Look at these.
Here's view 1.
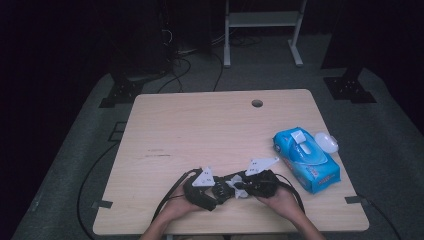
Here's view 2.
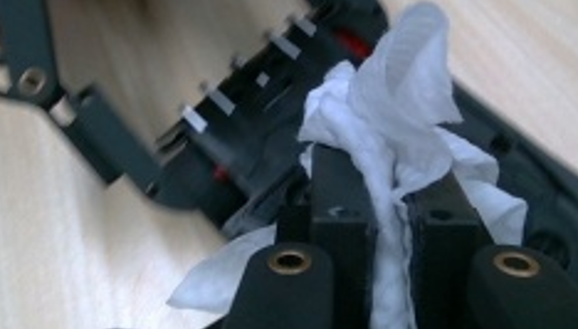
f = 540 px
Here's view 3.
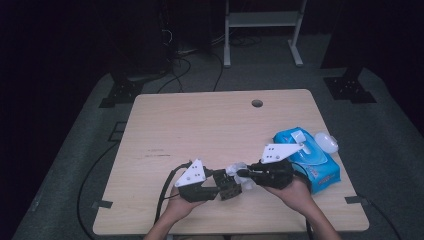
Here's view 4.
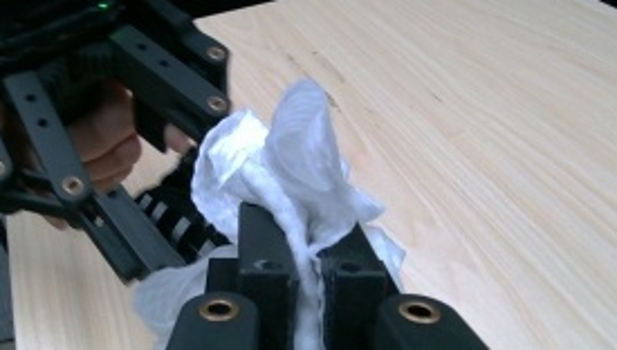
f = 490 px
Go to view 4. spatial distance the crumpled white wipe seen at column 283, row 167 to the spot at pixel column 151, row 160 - 285 millimetres
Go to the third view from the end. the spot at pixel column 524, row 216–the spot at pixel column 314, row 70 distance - 67 millimetres
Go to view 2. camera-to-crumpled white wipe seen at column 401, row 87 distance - 91 millimetres
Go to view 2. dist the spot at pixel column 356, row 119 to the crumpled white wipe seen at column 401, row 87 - 9 millimetres
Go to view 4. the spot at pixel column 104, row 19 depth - 157 millimetres
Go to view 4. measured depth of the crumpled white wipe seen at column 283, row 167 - 93 millimetres
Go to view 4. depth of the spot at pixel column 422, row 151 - 373 millimetres
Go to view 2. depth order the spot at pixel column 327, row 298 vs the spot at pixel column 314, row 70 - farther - The spot at pixel column 314, row 70
